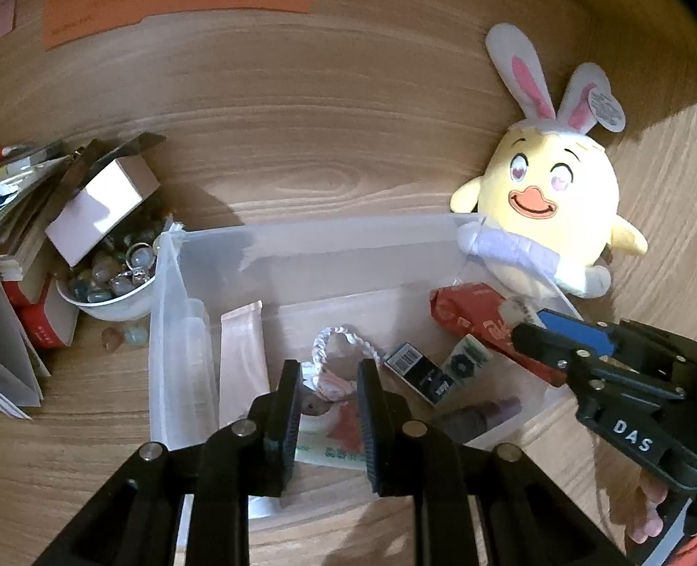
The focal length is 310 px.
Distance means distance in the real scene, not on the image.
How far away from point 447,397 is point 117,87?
12.80 inches

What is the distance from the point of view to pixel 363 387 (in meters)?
0.10

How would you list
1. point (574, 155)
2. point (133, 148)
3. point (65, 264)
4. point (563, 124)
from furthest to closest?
point (563, 124)
point (574, 155)
point (133, 148)
point (65, 264)

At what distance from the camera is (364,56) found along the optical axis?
0.20 m

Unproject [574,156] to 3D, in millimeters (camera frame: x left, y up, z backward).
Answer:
(-203, 113, -205)

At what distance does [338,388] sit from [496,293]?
16.6 cm

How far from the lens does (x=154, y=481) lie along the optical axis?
49 mm

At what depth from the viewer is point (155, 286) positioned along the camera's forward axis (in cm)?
13.3

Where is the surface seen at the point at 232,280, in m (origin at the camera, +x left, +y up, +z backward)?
(0.080, 0.002, -0.203)

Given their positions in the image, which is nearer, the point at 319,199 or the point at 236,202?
the point at 236,202

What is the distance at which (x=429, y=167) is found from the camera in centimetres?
30.4

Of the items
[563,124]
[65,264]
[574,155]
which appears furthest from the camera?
[563,124]

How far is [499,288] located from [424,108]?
0.18m

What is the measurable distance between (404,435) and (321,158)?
0.791ft

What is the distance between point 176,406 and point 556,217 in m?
0.30

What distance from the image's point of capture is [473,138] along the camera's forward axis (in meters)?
0.29

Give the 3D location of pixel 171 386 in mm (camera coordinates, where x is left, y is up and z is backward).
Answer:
(74, -43, -110)

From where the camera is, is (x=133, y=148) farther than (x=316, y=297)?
No

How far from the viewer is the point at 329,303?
9.80 inches

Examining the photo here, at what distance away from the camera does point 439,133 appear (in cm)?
27.7

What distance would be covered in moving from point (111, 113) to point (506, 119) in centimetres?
38.0

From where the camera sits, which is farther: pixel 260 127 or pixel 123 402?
pixel 260 127

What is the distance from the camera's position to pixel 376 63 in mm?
210
